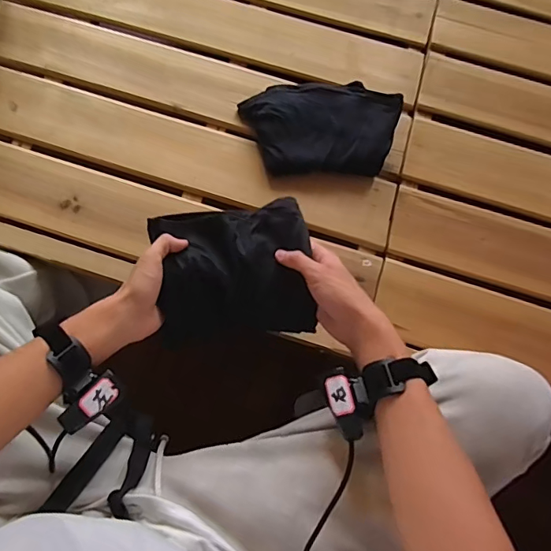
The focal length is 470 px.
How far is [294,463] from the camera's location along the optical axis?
0.556m

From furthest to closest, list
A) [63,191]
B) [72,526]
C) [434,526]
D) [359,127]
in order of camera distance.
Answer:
[359,127]
[63,191]
[434,526]
[72,526]

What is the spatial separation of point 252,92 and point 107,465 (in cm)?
62.7

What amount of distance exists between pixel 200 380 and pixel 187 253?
159 mm

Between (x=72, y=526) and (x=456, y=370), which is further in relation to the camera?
(x=456, y=370)

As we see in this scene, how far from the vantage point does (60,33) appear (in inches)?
31.36

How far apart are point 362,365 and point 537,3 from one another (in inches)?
36.17

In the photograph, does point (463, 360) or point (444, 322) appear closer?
point (463, 360)

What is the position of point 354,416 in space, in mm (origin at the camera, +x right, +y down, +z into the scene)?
(77, 145, 522)

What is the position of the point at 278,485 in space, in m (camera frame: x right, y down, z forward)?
(-0.001, 0.228, 0.542)

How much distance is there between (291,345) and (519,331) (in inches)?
14.64

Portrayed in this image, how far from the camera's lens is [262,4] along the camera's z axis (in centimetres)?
93.2

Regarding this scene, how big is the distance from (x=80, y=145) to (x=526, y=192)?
77.0cm

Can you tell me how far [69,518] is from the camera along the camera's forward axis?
0.392 m

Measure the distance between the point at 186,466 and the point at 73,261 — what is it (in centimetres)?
33.7

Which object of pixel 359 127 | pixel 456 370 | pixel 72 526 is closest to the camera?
pixel 72 526

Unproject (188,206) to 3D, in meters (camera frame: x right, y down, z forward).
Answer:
(-0.145, -0.115, 0.753)

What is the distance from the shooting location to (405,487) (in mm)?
456

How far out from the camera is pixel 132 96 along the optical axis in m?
0.827

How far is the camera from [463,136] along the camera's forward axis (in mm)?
881

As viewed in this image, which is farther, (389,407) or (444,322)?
(444,322)

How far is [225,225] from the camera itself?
59.2cm

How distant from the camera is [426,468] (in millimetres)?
451
